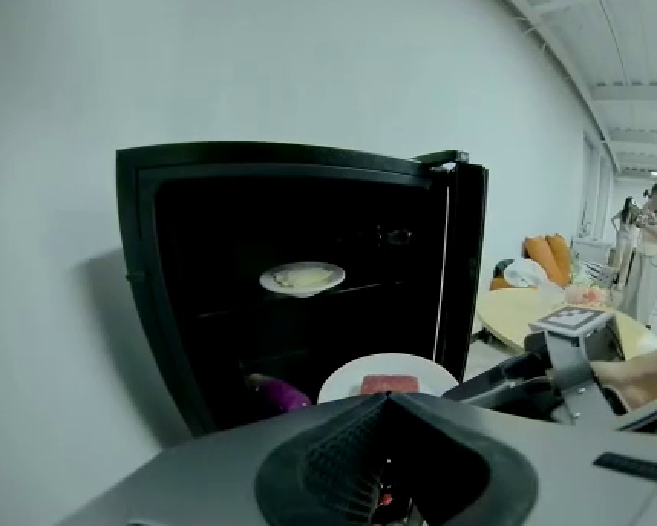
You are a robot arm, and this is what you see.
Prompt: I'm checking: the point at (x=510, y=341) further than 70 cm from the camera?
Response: no

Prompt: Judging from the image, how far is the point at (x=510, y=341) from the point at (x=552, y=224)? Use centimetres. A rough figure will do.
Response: Looks like 233 cm.

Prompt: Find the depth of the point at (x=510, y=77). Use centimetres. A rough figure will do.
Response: Maybe 110 cm.

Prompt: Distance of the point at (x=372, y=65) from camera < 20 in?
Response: no

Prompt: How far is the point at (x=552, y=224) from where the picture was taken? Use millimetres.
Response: The depth is 1678 mm.

